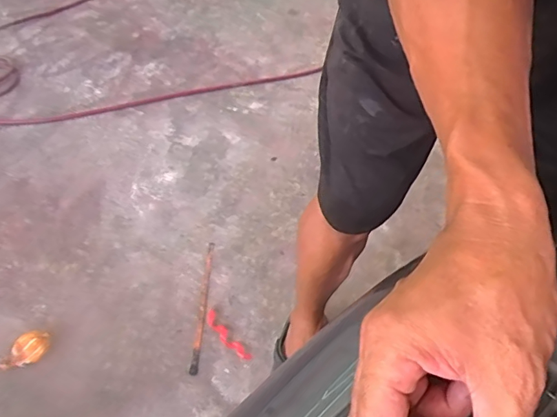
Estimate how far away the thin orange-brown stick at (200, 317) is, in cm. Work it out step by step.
Edges: (213, 242), (192, 376)
True size ≈ 29.3 cm
Size in the image = √((213 − 192)² + (376 − 242)²) = 136 px
Focal length ≈ 470 px
Depth = focal length × true size ÷ size in the image = 470 × 29.3 ÷ 136 = 101.3 cm
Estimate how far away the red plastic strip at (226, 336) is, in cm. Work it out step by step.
Edges: (208, 311), (248, 360)
True size ≈ 13.1 cm
Size in the image = √((248 − 208)² + (360 − 311)²) = 63 px
Depth = focal length × true size ÷ size in the image = 470 × 13.1 ÷ 63 = 97.7 cm
